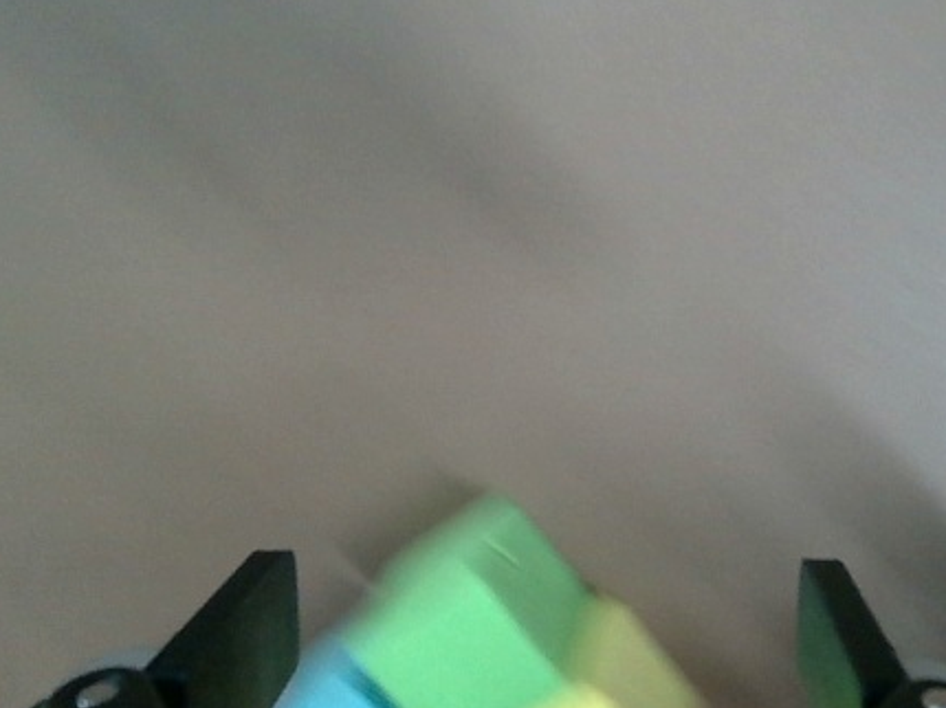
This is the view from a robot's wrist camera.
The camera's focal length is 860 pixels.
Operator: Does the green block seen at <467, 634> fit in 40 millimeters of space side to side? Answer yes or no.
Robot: No
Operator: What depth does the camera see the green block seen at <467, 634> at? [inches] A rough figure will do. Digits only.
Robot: 12
